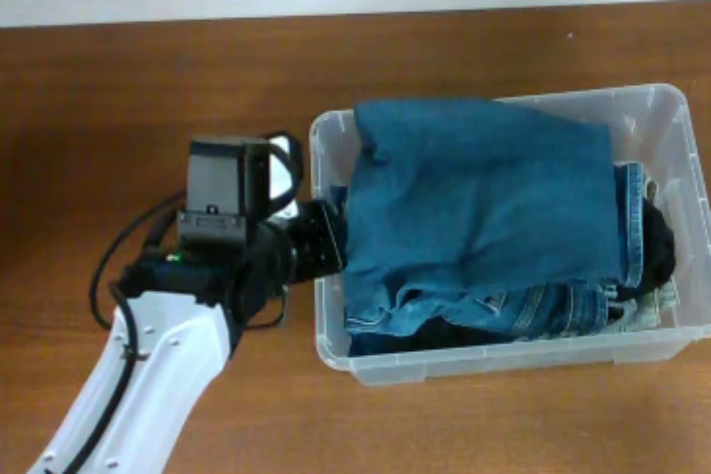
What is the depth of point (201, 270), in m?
0.588
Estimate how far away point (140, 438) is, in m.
0.482
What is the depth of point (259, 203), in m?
0.660
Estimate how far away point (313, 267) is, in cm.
75.7
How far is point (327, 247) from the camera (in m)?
0.750
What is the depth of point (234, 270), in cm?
59.0
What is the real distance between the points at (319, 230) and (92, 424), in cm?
30.2
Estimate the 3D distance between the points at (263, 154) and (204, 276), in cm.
11.7
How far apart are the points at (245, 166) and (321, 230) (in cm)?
11.8
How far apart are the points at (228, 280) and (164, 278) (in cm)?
4.2
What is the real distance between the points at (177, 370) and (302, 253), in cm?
22.8
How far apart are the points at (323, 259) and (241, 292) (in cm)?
16.2
